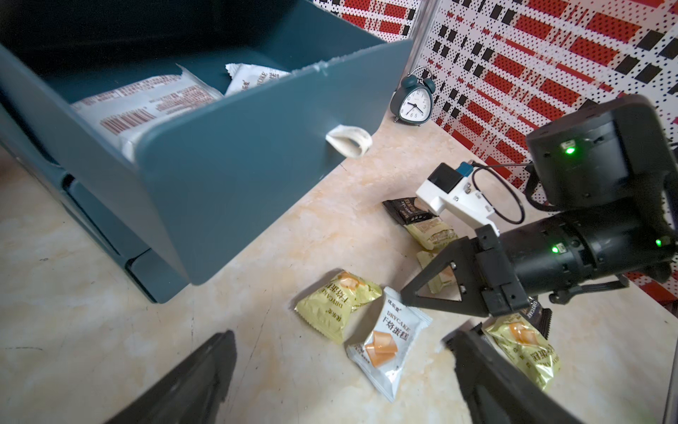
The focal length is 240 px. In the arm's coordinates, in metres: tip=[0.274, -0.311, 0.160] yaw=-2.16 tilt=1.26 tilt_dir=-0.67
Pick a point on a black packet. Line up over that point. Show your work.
Black packet: at (401, 208)
Where the gripper would land: (301, 406)
Error right in the image ≈ 0.122 m
Error up in the image ≈ 0.224 m
Image right, in the arm's axes = (cos(yaw), sin(yaw)) = (cos(-2.16), sin(-2.16)) = (-0.556, -0.831)
Image up, in the arm's axes = (-sin(yaw), cos(yaw)) = (0.831, -0.556)
Move = error right × image right + error up × image up = 0.122 × (-0.556, -0.831) + 0.224 × (0.831, -0.556) = (0.118, -0.226) m
New position = tip + move = (0.274, -0.311) + (0.118, -0.226) = (0.392, -0.537) m
Length of the move = √(0.118² + (-0.226)²) = 0.255 m
Lined up before the move (within 0.02 m)? 0.255 ≥ 0.02, so no
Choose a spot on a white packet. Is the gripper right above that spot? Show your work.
White packet: at (380, 355)
Where the gripper would land: (301, 406)
Error right in the image ≈ 0.071 m
Error up in the image ≈ 0.036 m
Image right, in the arm's axes = (cos(yaw), sin(yaw)) = (cos(-2.16), sin(-2.16)) = (-0.556, -0.831)
Image up, in the arm's axes = (-sin(yaw), cos(yaw)) = (0.831, -0.556)
Move = error right × image right + error up × image up = 0.071 × (-0.556, -0.831) + 0.036 × (0.831, -0.556) = (-0.010, -0.079) m
New position = tip + move = (0.274, -0.311) + (-0.010, -0.079) = (0.264, -0.390) m
Length of the move = √((-0.010)² + (-0.079)²) = 0.080 m
Lined up (within 0.02 m)? 0.080 ≥ 0.02, so no
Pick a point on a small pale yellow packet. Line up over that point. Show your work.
Small pale yellow packet: at (326, 308)
Where the gripper would land: (301, 406)
Error right in the image ≈ 0.015 m
Error up in the image ≈ 0.070 m
Image right, in the arm's axes = (cos(yaw), sin(yaw)) = (cos(-2.16), sin(-2.16)) = (-0.556, -0.831)
Image up, in the arm's axes = (-sin(yaw), cos(yaw)) = (0.831, -0.556)
Move = error right × image right + error up × image up = 0.015 × (-0.556, -0.831) + 0.070 × (0.831, -0.556) = (0.050, -0.051) m
New position = tip + move = (0.274, -0.311) + (0.050, -0.051) = (0.324, -0.362) m
Length of the move = √(0.050² + (-0.051)²) = 0.071 m
Lined up before the move (within 0.02 m)? 0.071 ≥ 0.02, so no
